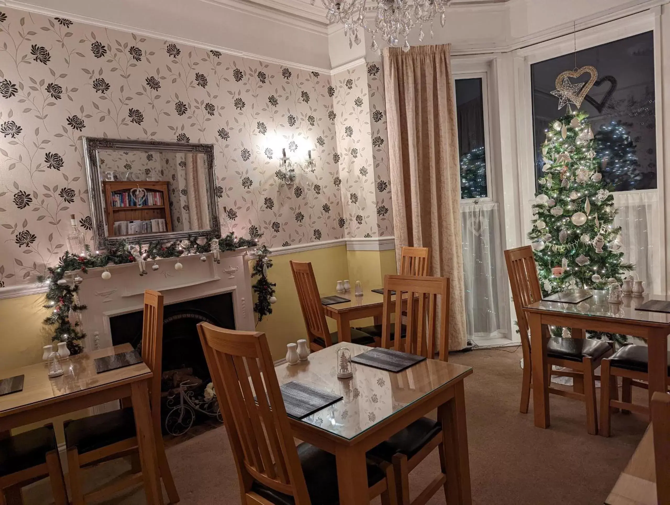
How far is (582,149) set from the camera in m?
3.80

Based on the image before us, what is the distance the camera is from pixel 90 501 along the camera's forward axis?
8.06 ft

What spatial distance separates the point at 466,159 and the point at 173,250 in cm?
303

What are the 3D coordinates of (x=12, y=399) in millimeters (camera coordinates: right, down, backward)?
(-1482, 675, -2100)

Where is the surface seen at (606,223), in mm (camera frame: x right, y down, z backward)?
(2234, -236, -3750)

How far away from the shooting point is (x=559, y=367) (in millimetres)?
3854

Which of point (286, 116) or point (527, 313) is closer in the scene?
point (527, 313)

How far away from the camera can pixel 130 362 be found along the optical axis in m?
2.46

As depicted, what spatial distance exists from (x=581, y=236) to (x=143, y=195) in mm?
3473

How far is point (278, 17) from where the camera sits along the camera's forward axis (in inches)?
167

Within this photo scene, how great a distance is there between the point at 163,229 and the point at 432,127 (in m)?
2.61

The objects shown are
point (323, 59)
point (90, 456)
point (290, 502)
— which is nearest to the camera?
point (290, 502)

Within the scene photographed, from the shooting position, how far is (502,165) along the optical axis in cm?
457

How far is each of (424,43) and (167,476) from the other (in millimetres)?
4131

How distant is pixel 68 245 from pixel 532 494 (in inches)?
124

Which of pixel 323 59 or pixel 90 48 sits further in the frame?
pixel 323 59

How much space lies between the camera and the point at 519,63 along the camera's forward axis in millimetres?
4516

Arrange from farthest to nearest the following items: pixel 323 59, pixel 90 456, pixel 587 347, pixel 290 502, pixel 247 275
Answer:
pixel 323 59 → pixel 247 275 → pixel 587 347 → pixel 90 456 → pixel 290 502

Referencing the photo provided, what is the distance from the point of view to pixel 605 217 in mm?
3730

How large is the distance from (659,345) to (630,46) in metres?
2.79

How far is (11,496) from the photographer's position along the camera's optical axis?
2248mm

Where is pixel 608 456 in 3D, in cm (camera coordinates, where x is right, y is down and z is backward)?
(154, 115, -256)
